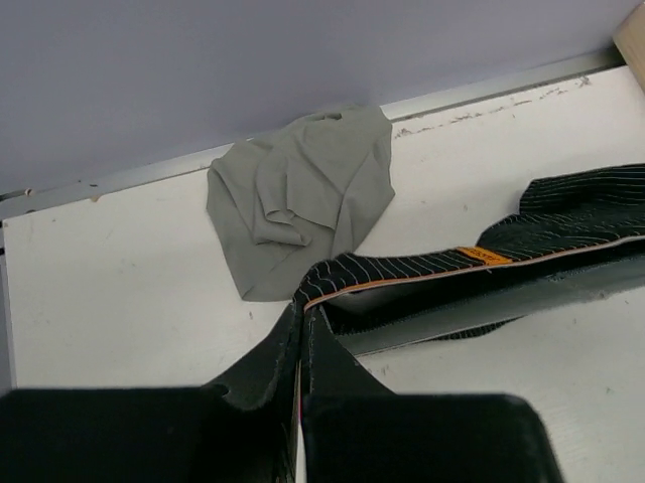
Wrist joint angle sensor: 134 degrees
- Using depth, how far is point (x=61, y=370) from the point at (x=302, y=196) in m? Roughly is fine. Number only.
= 0.27
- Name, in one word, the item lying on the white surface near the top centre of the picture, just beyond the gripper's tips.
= Cloth
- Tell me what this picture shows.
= A dark gripper is at the edge of a black striped fabric item with orange trim, on a white surface where a crumpled grey cloth also lies.
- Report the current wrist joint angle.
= The wrist joint angle is 134 degrees.
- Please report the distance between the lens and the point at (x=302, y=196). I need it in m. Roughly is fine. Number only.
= 0.39
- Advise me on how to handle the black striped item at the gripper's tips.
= Grip it firmly by the edge and lift slowly so that it doesn't slip or snag.
